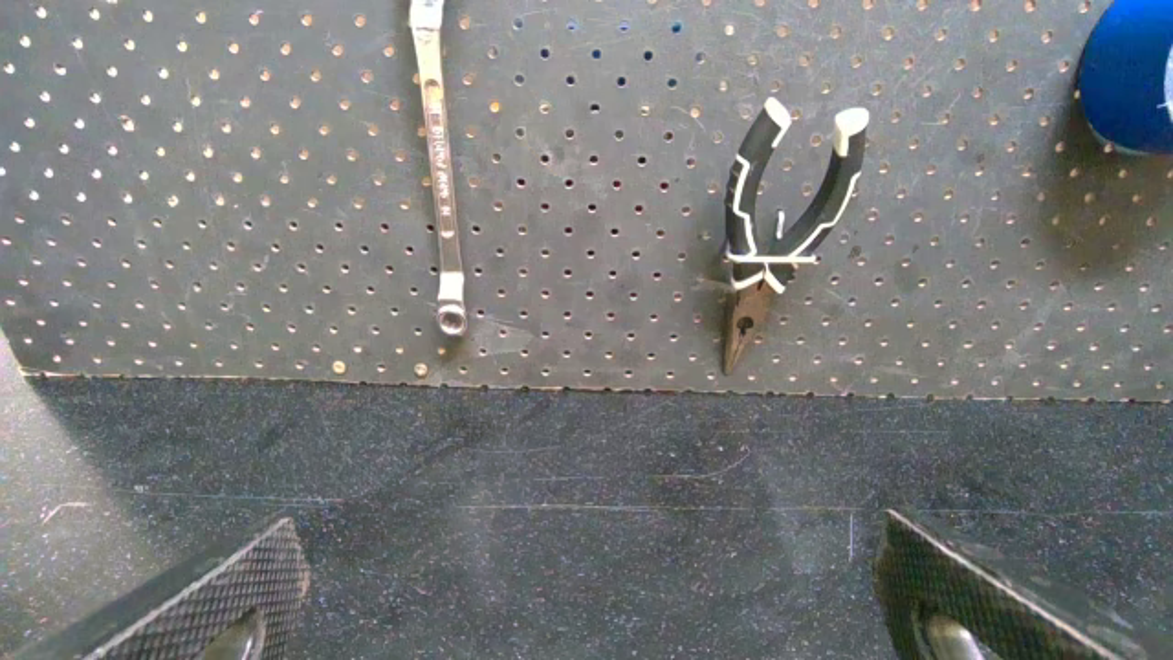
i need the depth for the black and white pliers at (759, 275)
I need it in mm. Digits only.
307

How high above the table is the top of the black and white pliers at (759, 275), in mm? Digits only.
176

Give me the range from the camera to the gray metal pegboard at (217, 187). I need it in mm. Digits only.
324

